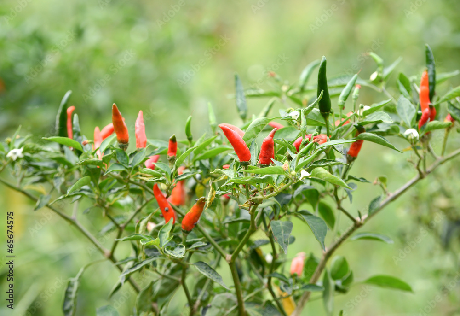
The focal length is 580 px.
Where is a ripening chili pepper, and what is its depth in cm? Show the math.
Pixel: (323, 88)
Edge pixels: (322, 56), (325, 115)
Size in pixels = sqrt((325 - 322)^2 + (115 - 56)^2) = 59 px
True size: about 4.0 cm
Depth = focal length * true size / size in pixels = 580 * 4.0 / 59 = 39.3 cm
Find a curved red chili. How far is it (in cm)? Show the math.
Pixel: (164, 205)
Edge pixels: (153, 185), (173, 224)
Size in pixels = sqrt((173 - 153)^2 + (224 - 185)^2) = 44 px
True size: about 3.2 cm
Depth = focal length * true size / size in pixels = 580 * 3.2 / 44 = 42.2 cm
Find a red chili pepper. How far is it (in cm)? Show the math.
Pixel: (119, 127)
Edge pixels: (113, 103), (125, 148)
Size in pixels = sqrt((125 - 113)^2 + (148 - 103)^2) = 47 px
True size: about 3.5 cm
Depth = focal length * true size / size in pixels = 580 * 3.5 / 47 = 43.2 cm
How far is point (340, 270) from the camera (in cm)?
50.8
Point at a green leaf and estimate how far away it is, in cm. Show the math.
Pixel: (388, 283)
Edge pixels: (367, 278), (411, 288)
Size in pixels = sqrt((411 - 367)^2 + (288 - 278)^2) = 45 px
True size: about 3.8 cm
Depth = focal length * true size / size in pixels = 580 * 3.8 / 45 = 49.0 cm
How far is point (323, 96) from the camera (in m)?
0.399
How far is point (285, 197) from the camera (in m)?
0.428
